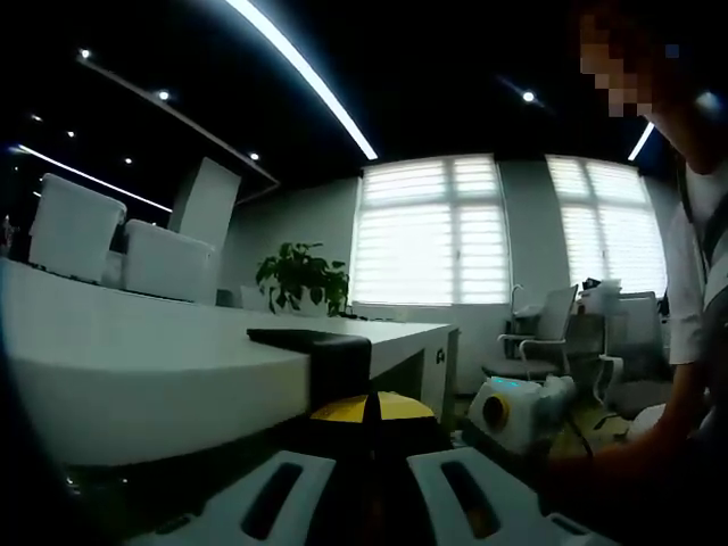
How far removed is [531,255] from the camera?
2049 mm

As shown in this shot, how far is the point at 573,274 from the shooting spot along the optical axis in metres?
1.816

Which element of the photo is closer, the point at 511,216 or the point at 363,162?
the point at 511,216

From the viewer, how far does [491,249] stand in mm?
2283

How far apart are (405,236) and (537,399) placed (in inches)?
104.48

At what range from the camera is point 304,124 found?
8.154 ft

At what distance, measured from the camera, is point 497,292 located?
218.0cm

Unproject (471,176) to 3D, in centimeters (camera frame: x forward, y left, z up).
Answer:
(251.7, -118.4, 118.5)

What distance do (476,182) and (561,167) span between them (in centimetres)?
120.0

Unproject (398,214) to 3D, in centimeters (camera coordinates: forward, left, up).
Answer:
(279.6, -31.8, 74.0)

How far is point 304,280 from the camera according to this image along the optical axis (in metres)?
0.972

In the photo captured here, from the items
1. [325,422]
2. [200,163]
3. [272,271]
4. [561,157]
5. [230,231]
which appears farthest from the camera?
[230,231]

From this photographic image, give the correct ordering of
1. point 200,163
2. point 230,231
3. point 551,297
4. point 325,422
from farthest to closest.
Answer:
point 230,231
point 200,163
point 551,297
point 325,422

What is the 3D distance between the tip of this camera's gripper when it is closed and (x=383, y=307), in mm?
2487

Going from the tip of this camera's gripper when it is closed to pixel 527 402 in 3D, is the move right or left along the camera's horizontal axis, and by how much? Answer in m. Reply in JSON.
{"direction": "right", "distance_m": 0.106}

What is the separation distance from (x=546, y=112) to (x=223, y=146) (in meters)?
3.992

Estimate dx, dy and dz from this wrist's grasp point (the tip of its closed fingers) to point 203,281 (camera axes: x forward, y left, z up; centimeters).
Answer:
(66.9, 67.5, 3.0)

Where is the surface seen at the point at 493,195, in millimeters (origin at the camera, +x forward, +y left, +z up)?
(2377, -1376, 925)

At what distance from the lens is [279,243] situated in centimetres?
336.0

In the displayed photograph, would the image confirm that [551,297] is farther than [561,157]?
No

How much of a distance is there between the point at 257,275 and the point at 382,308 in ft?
5.892

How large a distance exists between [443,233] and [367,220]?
0.956 m

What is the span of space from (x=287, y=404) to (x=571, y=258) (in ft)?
9.050

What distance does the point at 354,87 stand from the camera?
1952 mm

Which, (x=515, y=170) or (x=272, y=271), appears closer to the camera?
(x=272, y=271)

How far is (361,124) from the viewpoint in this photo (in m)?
2.524

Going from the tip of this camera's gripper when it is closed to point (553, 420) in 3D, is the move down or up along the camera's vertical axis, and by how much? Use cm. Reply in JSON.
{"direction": "down", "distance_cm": 4.8}
